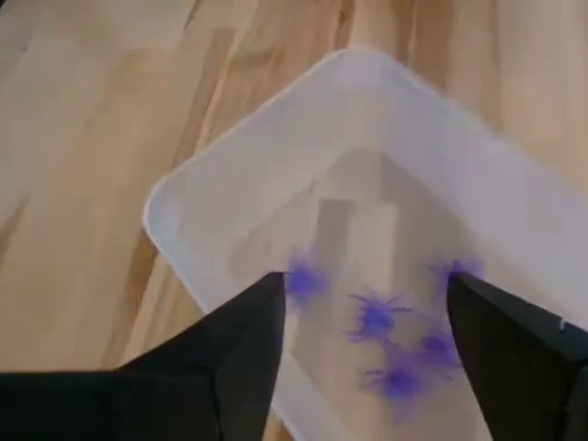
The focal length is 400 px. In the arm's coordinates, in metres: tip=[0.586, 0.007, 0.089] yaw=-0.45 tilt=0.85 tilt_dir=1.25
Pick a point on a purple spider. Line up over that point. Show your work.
Purple spider: pixel (306, 281)
Where the gripper would land: (383, 344)
Gap right in the picture ≈ -0.038 m
Gap up in the picture ≈ 0.032 m
Picture right, in the arm's axes = (cos(yaw), sin(yaw)) = (cos(-0.45), sin(-0.45)) = (0.900, -0.435)
Picture up, in the arm's axes = (-sin(yaw), cos(yaw)) = (0.435, 0.900)
Move = gap right × picture right + gap up × picture up = -0.038 × (0.900, -0.435) + 0.032 × (0.435, 0.900) = (-0.020, 0.045) m
New position = tip + move = (0.586, 0.007) + (-0.020, 0.045) = (0.566, 0.052) m
Length of the move = √((-0.020)² + 0.045²) = 0.049 m
Lined up to begin with (within 0.02 m)? 0.049 ≥ 0.02, so no
